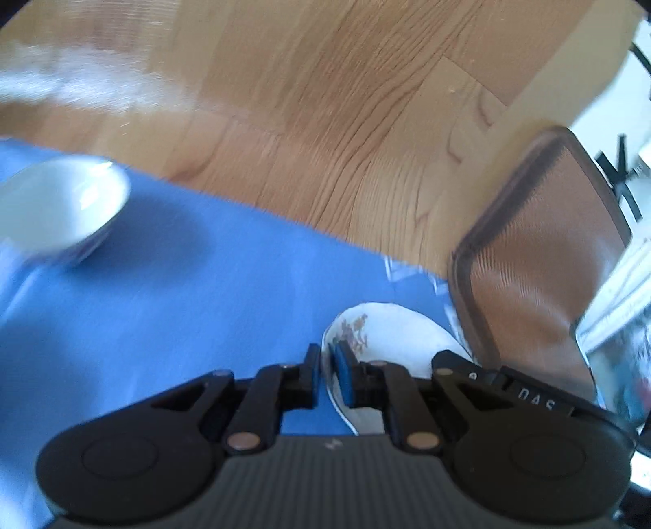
> depth from camera for the blue tablecloth at (x=183, y=305)
(Unit: cm)
About 15.7 centimeters
> Estimate the real-world distance between point (x=248, y=311) and the brown woven seat at (x=536, y=265). (Unit: cm)
About 35.2 centimeters
> How far is point (x=292, y=20) from me, looking through this camera, in cm?
About 17.4 centimeters
> Give me the range from the camera to the brown woven seat at (x=536, y=265). (Unit: cm)
About 33.0 centimeters
> How far does point (x=277, y=90) lie from the point of view of this shot, in cm?
About 22.0 centimeters
> Between point (x=248, y=311) and point (x=585, y=182), how much farther out is the latter, in cm?
About 7.9 centimeters
> which is deeper point (x=212, y=427) or point (x=315, y=151)
Point (x=315, y=151)
> If I'm looking through this camera, how far away is point (x=384, y=287), in cm?
About 25.8 centimeters
